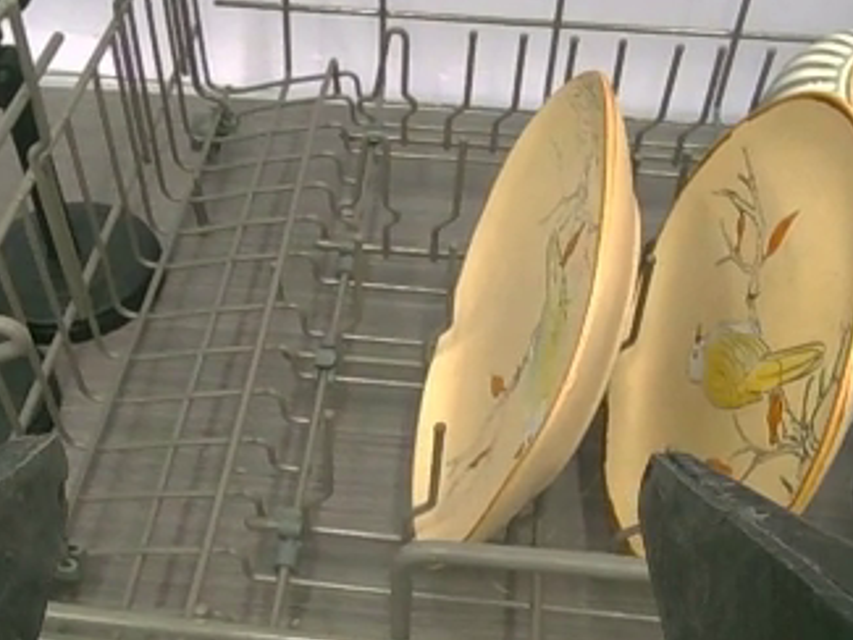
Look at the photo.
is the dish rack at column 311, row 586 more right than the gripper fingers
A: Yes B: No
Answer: B
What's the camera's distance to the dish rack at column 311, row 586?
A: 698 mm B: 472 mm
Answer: B
